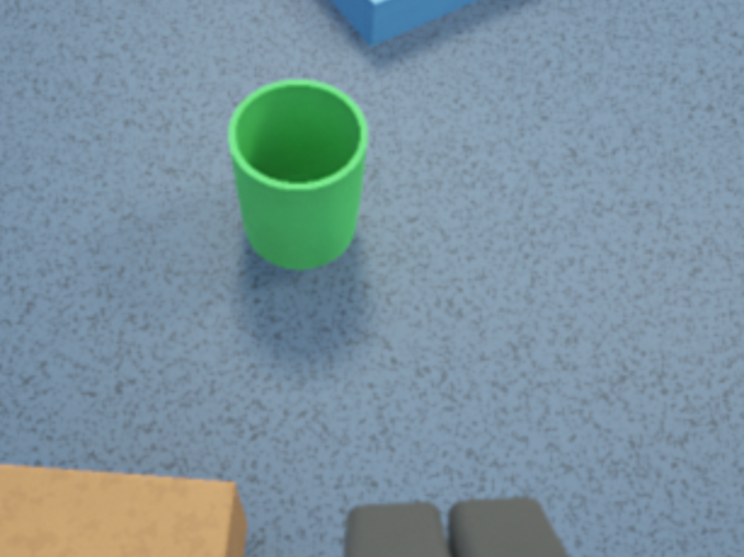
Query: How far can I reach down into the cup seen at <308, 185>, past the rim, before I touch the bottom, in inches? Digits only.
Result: 2.2
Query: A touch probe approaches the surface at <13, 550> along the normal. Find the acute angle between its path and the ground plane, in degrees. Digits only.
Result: 90
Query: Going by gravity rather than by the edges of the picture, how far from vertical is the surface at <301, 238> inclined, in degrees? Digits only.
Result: 2
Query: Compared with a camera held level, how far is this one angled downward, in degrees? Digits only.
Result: 62
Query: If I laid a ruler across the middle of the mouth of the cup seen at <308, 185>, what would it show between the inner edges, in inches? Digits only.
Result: 1.7
